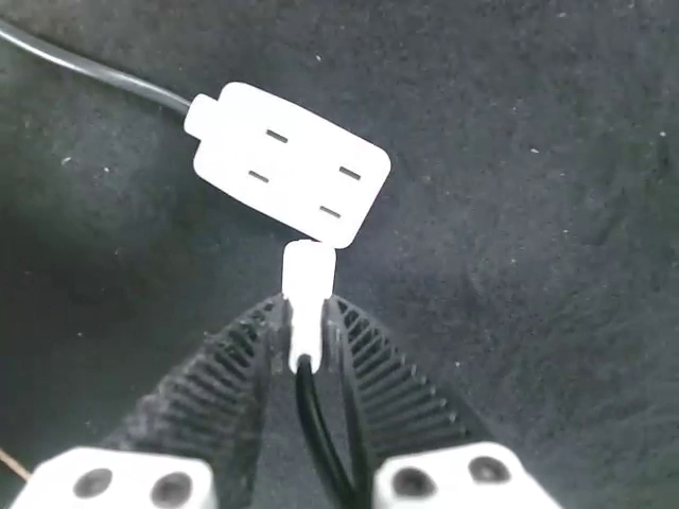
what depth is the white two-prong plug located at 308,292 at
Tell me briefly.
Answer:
Looking through the camera, the white two-prong plug located at 308,292 is about 13.3 centimeters away.
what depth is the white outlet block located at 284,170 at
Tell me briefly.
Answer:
Looking through the camera, the white outlet block located at 284,170 is about 13.1 centimeters away.
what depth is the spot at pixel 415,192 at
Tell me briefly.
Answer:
Looking through the camera, the spot at pixel 415,192 is about 14.8 centimeters away.
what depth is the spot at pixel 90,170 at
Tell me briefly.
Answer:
Looking through the camera, the spot at pixel 90,170 is about 14.8 centimeters away.
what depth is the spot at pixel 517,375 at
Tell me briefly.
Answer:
Looking through the camera, the spot at pixel 517,375 is about 16.8 centimeters away.
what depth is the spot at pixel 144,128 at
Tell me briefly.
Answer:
Looking through the camera, the spot at pixel 144,128 is about 14.3 centimeters away.
